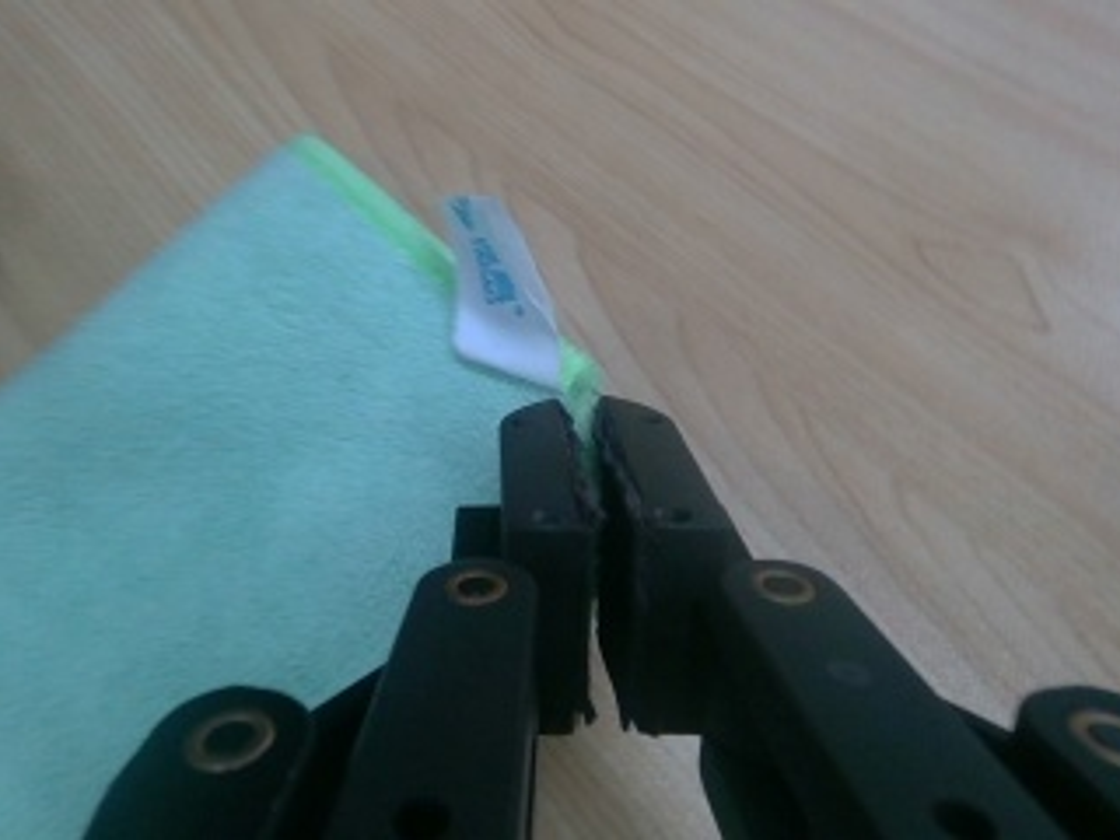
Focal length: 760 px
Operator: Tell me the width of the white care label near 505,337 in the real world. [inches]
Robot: Maybe 0.7 in.
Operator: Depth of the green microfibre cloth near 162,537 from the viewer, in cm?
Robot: The depth is 13.4 cm.
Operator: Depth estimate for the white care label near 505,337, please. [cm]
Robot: I'd estimate 15.8 cm.
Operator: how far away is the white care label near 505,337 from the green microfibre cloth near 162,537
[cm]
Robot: I'd say 7.5 cm.
